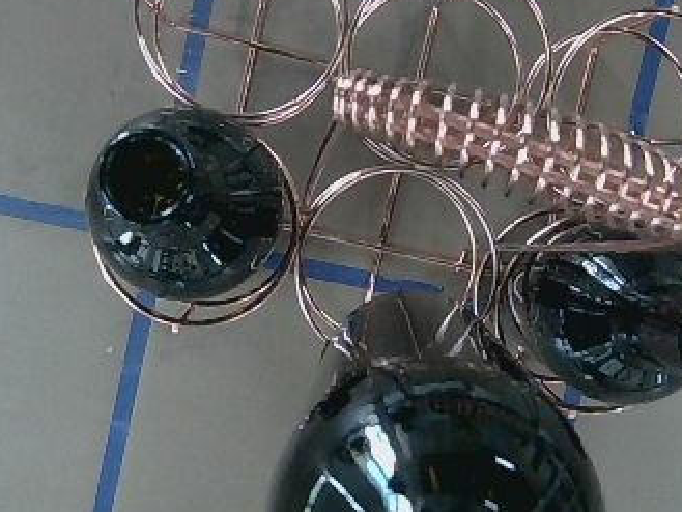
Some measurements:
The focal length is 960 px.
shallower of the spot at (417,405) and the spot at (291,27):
The spot at (417,405).
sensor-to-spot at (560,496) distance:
17 centimeters.
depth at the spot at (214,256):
34 centimeters.
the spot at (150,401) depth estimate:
52 centimeters.
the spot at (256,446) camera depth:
52 centimeters.
